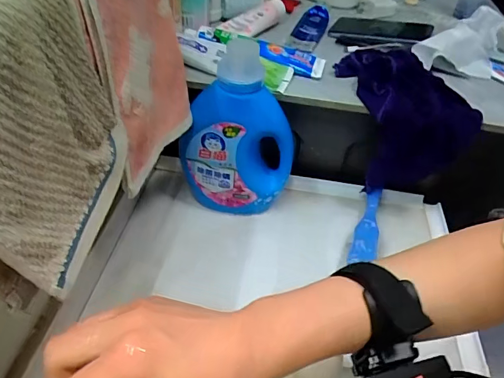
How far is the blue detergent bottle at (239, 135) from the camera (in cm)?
57.2
